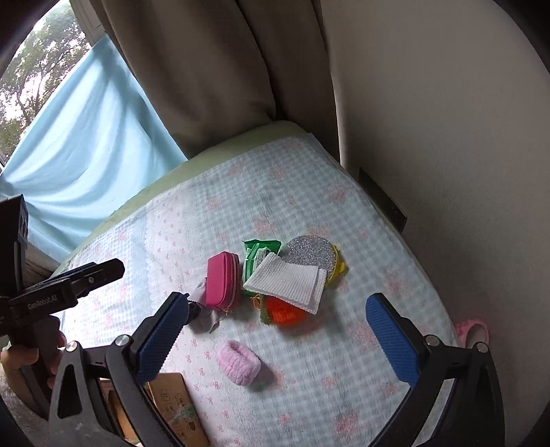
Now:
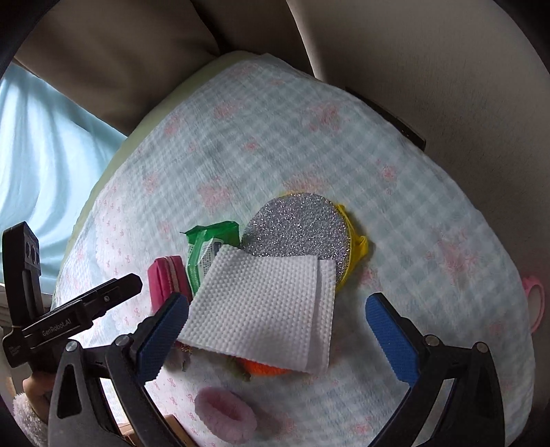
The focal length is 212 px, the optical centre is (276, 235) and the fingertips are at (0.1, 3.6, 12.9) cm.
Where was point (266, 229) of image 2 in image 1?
[294, 250]
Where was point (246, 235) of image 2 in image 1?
[282, 251]
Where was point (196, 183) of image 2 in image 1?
[252, 215]
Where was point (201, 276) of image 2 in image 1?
[254, 265]
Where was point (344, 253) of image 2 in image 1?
[331, 268]
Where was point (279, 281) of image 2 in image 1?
[297, 275]
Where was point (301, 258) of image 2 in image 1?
[310, 266]
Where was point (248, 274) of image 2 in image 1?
[281, 269]
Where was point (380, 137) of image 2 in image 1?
[364, 213]
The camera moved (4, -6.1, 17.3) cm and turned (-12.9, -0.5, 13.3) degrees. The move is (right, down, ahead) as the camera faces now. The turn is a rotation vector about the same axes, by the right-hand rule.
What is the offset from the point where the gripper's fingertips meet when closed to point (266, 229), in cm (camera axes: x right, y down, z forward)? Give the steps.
Same point in image 1: (294, 250)
Lens distortion: small
Without the rotation = (294, 250) rotated by (12.9, 0.5, -13.3) degrees = (293, 198)
Shift in y = 198 - 229 = -31 px
Pixels from centre = 198 - 235 = -37 px
Depth = (focal length × move down - pixels from centre × move ahead) / shift = (212 × (-6.1) - (-37) × 17.3) / (-31) = (-1293.2 - (-640.1)) / (-31) = -653.1 / (-31) = 21.1 cm
Right of the camera = (x - centre x) × depth / focal length = (266 - 276) × 21.1 / 212 = -1.0 cm
Down from the camera = (y - centre y) × depth / focal length = (229 - 235) × 21.1 / 212 = -0.6 cm
From the fingertips = (right, down, depth) - fingertips = (-1.0, -0.6, 21.1) - (0.1, 3.6, 12.9) = (-1.1, -4.2, 8.2) cm
Is that point where the fingertips would close? no
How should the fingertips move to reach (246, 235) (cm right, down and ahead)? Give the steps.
Same point in image 1: (282, 251)
Lens distortion: small
Without the rotation = (282, 251) rotated by (12.9, 0.5, -13.3) degrees = (282, 201)
Shift in x = 282 - 246 = 36 px
Pixels from centre = 282 - 276 = 6 px
Depth = (focal length × move right - pixels from centre × move ahead) / shift = (212 × 4 - 6 × 17.3) / 36 = (848 - 103.8) / 36 = 744.2 / 36 = 20.7 cm
Right of the camera = (x - centre x) × depth / focal length = (246 - 276) × 20.7 / 212 = -2.9 cm
Down from the camera = (y - centre y) × depth / focal length = (235 - 235) × 20.7 / 212 = 0.0 cm
From the fingertips = (right, down, depth) - fingertips = (-2.9, 0.0, 20.7) - (0.1, 3.6, 12.9) = (-3.0, -3.6, 7.8) cm
Is that point where the fingertips would close? no
